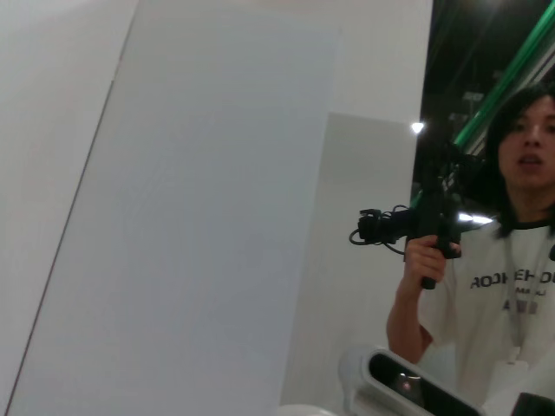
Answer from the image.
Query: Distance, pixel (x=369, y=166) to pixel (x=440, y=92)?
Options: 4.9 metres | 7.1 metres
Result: 4.9 metres
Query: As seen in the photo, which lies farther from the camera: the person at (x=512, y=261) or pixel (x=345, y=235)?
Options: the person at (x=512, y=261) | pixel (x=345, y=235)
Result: pixel (x=345, y=235)
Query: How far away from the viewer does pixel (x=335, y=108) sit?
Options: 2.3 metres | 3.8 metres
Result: 2.3 metres
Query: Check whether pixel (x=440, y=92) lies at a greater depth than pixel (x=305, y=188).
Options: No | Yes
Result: Yes
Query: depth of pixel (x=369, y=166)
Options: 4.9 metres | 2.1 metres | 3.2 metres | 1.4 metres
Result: 2.1 metres
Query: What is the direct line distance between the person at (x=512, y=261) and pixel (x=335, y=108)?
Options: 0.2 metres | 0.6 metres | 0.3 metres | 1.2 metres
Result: 1.2 metres
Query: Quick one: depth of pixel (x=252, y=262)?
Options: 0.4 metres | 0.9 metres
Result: 0.9 metres
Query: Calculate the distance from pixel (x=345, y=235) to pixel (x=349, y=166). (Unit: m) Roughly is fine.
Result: 0.3 metres
